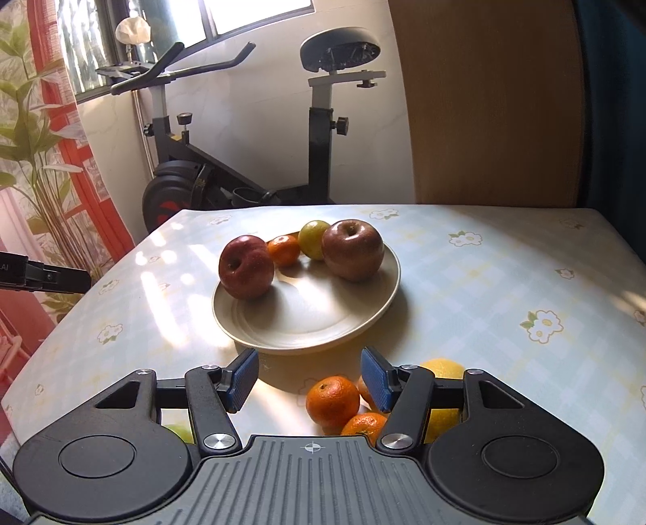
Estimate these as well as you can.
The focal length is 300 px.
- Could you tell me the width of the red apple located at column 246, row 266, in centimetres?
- It's about 5.8 cm across.
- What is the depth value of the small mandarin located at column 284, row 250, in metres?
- It's roughly 0.350 m from the lens.
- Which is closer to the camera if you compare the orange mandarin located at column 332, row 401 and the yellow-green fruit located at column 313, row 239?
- The nearer one is the orange mandarin.
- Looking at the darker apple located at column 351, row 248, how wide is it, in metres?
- My estimate is 0.063 m.
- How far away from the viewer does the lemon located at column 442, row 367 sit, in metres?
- Roughly 0.164 m.
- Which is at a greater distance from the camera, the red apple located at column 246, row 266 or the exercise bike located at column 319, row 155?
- Farther: the exercise bike
